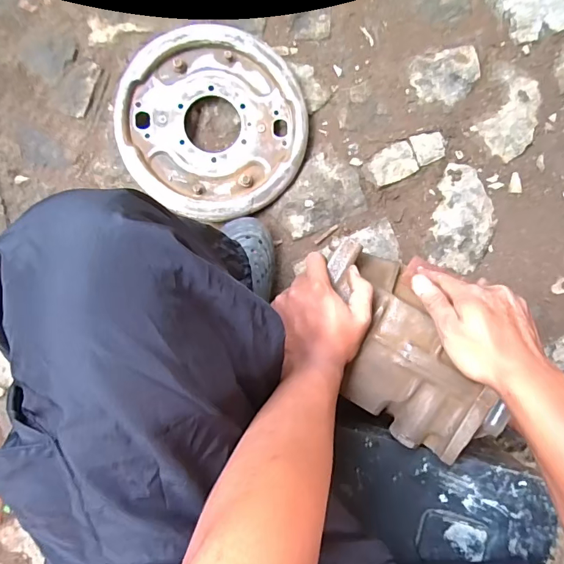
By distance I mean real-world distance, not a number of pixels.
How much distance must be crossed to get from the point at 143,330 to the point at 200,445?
94 millimetres

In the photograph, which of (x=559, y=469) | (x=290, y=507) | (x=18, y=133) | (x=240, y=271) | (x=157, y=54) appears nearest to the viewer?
(x=290, y=507)

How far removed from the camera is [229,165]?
0.698 m

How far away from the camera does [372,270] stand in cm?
50.0

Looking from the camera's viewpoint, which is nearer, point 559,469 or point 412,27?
point 559,469

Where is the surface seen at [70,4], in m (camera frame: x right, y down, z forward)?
(-0.348, -0.457, 0.709)

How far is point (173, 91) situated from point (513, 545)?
0.766 metres

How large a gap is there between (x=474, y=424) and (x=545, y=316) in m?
0.394

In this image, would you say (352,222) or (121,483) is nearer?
(121,483)

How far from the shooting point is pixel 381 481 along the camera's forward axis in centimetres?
49.8

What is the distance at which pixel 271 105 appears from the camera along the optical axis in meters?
0.697

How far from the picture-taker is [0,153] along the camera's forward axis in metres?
0.710

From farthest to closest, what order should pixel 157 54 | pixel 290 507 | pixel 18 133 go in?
pixel 18 133, pixel 157 54, pixel 290 507

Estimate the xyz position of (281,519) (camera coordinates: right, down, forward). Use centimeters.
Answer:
(0.0, 12.0, 21.7)

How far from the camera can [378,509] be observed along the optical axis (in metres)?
0.500

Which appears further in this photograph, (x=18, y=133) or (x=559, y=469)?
(x=18, y=133)

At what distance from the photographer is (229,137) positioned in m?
0.725

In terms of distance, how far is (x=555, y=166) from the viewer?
28.78 inches

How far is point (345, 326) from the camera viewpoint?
43.2cm

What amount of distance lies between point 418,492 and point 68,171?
70.3cm

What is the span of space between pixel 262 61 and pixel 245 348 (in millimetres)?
533

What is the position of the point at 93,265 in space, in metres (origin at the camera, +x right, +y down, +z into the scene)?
(-0.099, -0.009, 0.227)

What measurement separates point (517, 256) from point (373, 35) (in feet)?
1.483
